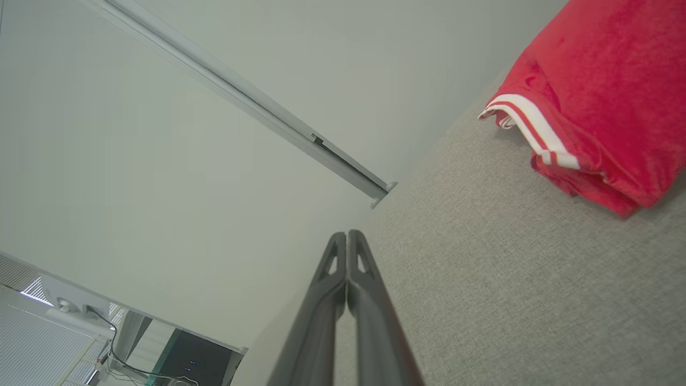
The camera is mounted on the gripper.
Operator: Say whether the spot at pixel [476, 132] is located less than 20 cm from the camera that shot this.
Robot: no
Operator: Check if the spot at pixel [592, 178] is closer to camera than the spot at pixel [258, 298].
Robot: yes
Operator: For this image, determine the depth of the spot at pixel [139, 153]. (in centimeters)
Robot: Around 75.1 cm.
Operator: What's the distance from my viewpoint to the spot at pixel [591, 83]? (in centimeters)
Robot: Depth: 15.9 cm.
